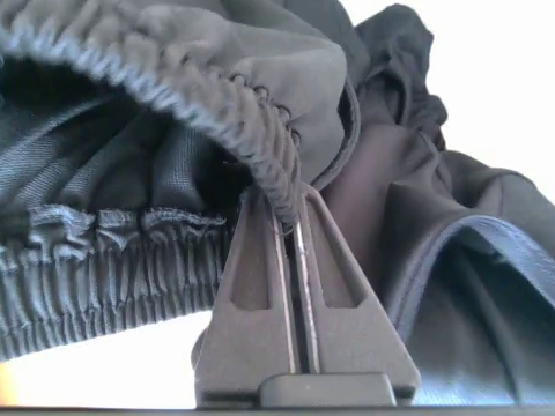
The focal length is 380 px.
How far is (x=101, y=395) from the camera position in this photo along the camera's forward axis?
19.26 inches

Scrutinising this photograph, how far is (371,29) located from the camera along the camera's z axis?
419 mm

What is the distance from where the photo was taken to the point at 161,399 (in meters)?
0.48

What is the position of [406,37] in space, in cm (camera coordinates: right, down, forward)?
(13.7, -18.2, 40.8)

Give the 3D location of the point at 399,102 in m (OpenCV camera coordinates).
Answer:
(0.120, -0.105, 0.381)

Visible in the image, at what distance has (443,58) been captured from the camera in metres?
0.41

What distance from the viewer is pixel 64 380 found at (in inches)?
19.21

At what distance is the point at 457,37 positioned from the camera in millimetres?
401

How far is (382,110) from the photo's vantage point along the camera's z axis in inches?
14.31

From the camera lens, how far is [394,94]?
38.4 centimetres

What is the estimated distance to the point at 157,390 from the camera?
0.49 m
